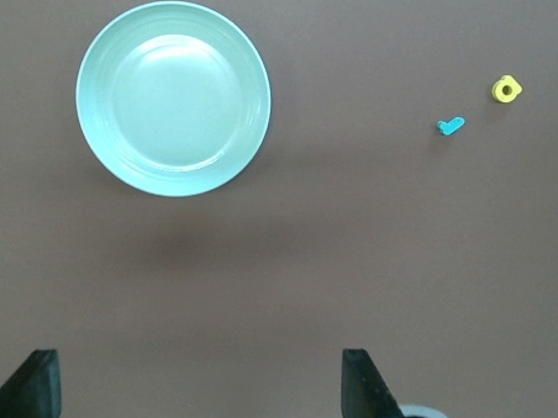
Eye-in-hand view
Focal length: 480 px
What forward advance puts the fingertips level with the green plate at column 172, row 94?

35.0 cm ahead.

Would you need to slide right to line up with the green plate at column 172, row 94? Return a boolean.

False

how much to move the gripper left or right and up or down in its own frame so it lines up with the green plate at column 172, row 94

Shift 5.3 cm to the left and 12.1 cm up.

